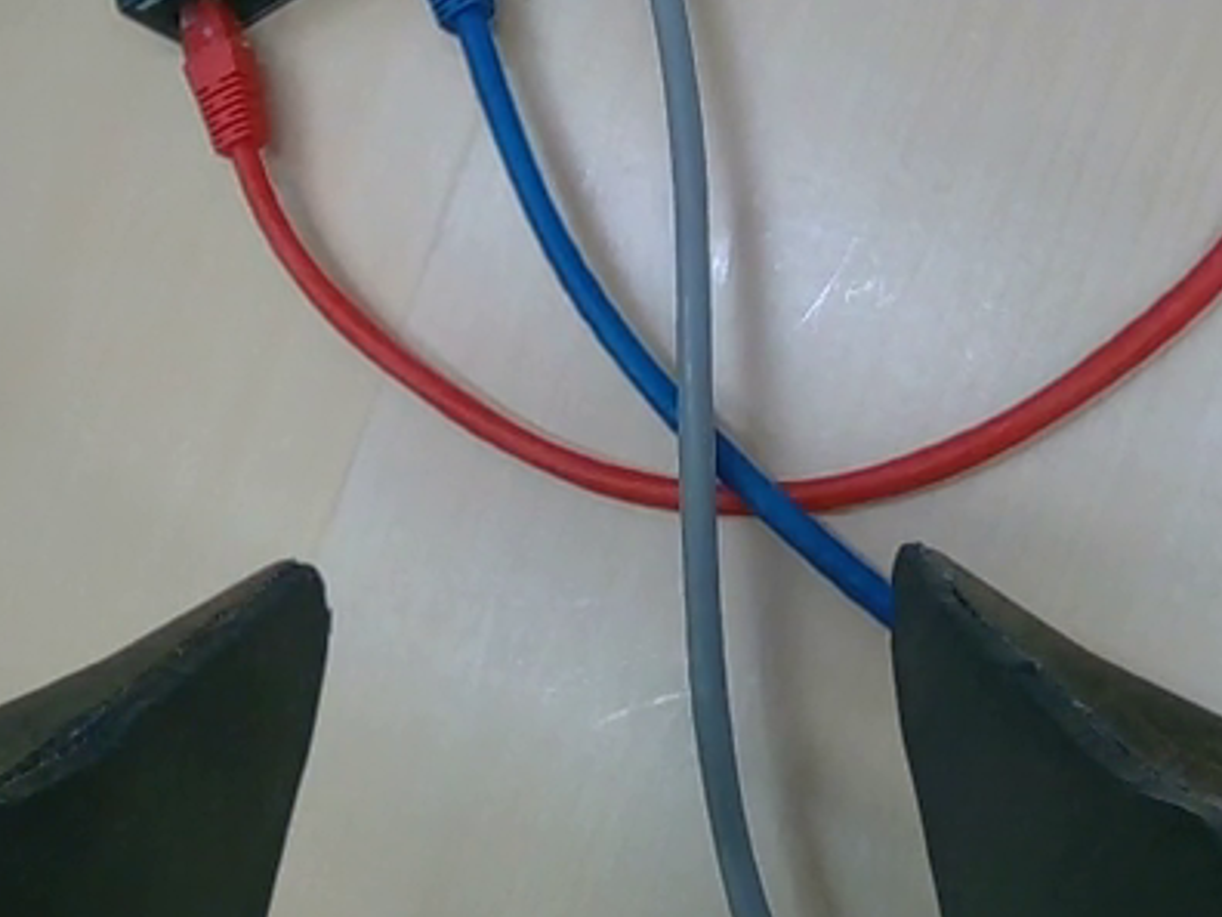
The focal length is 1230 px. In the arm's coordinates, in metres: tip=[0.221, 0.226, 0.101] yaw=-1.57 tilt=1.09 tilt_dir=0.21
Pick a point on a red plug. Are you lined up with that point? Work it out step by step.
Red plug: pixel (220, 63)
Where the gripper would land if lowered vertically: (780, 602)
Gap right in the picture ≈ -0.112 m
Gap up in the picture ≈ 0.115 m
Picture right, in the arm's axes = (cos(yaw), sin(yaw)) = (cos(-1.57), sin(-1.57)) = (0.001, -1.000)
Picture up, in the arm's axes = (-sin(yaw), cos(yaw)) = (1.000, 0.001)
Move = gap right × picture right + gap up × picture up = -0.112 × (0.001, -1.000) + 0.115 × (1.000, 0.001) = (0.115, 0.112) m
New position = tip + move = (0.221, 0.226) + (0.115, 0.112) = (0.336, 0.338) m
Distance to move = √(0.115² + 0.112²) = 0.161 m
Lined up (within 0.02 m)? 0.161 ≥ 0.02, so no
